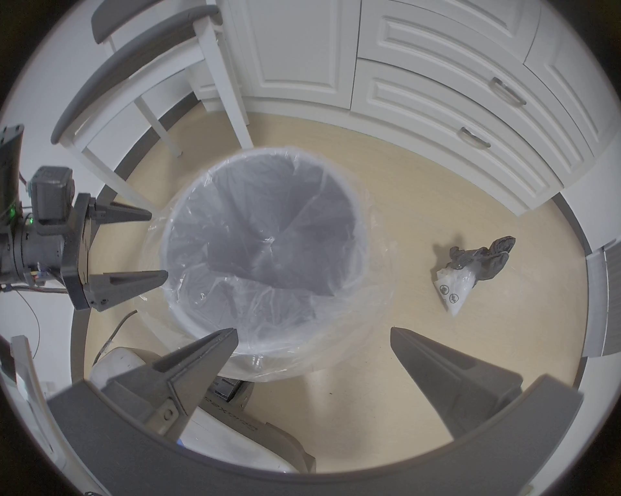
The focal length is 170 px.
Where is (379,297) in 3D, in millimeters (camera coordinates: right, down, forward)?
(158, 112, 357)

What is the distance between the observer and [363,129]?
1.673ft

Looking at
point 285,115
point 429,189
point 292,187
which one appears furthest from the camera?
point 285,115

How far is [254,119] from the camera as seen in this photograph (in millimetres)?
594

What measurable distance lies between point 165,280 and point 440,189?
674 millimetres

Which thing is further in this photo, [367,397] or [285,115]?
[285,115]

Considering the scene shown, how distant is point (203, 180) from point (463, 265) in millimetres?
504

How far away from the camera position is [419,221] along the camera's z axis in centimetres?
41.2

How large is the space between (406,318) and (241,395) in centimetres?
37.4

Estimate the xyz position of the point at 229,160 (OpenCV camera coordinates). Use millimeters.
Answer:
(-105, -115, 191)

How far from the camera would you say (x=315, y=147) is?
1.679ft

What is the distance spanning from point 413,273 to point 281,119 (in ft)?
2.38

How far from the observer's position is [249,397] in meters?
0.29

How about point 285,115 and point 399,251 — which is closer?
point 399,251

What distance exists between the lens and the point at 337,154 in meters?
0.50

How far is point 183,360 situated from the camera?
4.6cm

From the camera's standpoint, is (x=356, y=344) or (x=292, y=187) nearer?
(x=292, y=187)

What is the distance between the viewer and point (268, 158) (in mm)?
195

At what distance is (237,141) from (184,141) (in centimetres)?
34.0

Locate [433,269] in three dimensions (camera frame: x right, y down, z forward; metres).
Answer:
(0.317, 0.054, 0.368)

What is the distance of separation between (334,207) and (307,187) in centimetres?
5.0

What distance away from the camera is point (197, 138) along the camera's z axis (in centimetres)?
58.9

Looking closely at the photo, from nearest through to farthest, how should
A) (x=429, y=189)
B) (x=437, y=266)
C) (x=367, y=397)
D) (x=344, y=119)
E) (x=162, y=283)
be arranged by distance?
(x=162, y=283), (x=367, y=397), (x=437, y=266), (x=429, y=189), (x=344, y=119)
